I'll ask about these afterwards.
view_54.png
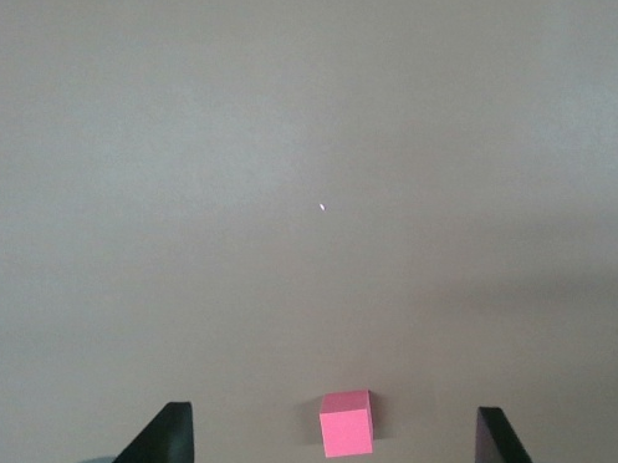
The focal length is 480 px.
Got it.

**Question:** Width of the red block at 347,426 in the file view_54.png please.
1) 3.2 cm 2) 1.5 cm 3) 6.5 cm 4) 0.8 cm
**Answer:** 3

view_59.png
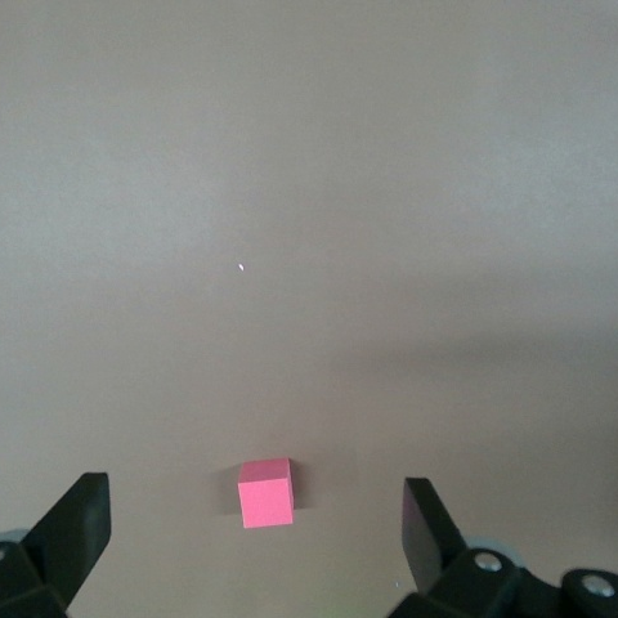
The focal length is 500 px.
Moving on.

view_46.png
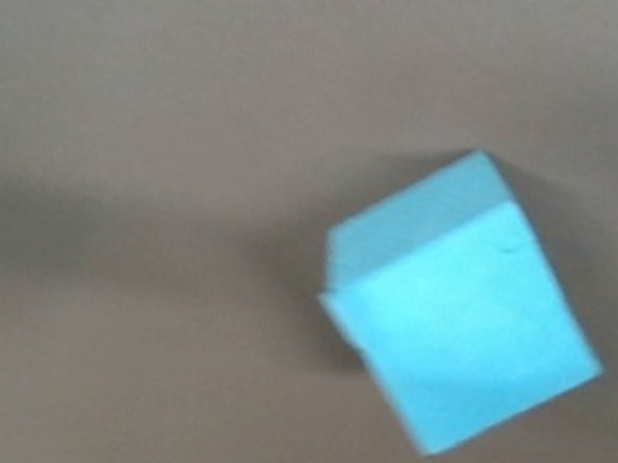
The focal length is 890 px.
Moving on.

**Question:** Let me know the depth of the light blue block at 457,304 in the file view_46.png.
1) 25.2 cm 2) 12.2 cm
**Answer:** 1

